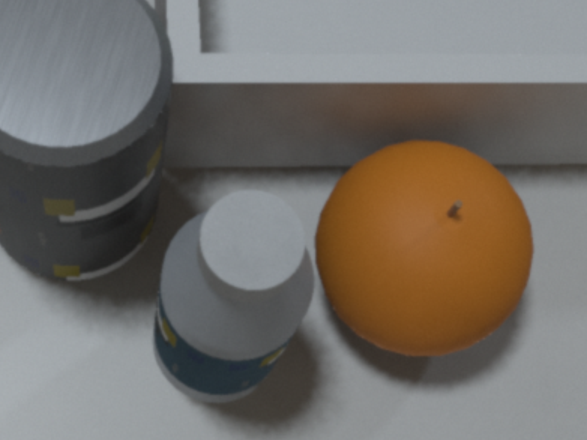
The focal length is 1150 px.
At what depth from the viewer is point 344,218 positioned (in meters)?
0.398

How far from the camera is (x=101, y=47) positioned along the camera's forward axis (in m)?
0.335

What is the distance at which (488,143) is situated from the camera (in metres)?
0.457

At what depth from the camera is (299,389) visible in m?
0.434

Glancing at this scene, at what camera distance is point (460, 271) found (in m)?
0.386

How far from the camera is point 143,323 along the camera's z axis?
0.433m

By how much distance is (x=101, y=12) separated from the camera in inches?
13.33

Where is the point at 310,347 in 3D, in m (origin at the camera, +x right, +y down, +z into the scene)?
(0.006, 0.049, 0.440)

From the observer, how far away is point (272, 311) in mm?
341

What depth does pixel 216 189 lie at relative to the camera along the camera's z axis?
456 mm
